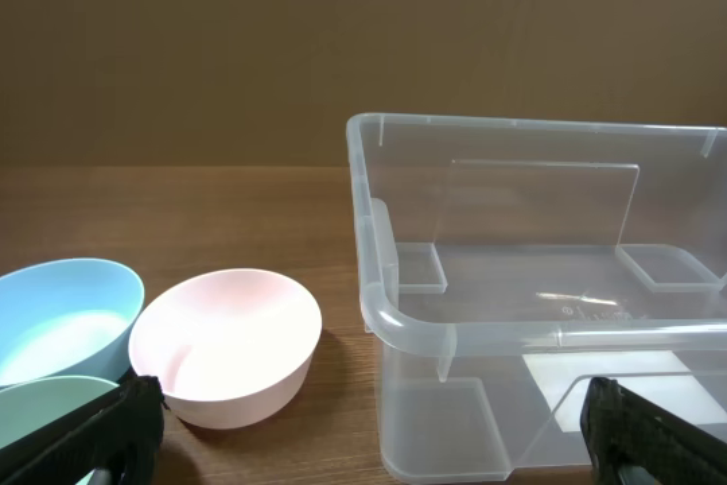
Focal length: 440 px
Query: Is the straight-line distance between the gripper's fingertips and the pink bowl at (226, 332) at most 13 centimeters?
Result: No.
Query: To head to the container at (582, 248), should the light blue bowl at (41, 324) move down or up in the image?
Result: up
Query: In which direction, left or right, would the container at (582, 248) need to slide to be horizontally centred in this wrist-camera image?
Result: left
Query: Given that the light blue bowl at (41, 324) won't move, must the pink bowl at (226, 332) go left or right to reach it?
Result: left
Query: Would advancing the gripper 20 centimeters along its pointing direction leave the fingertips short of the point level with the container at (582, 248)?
Result: Yes.
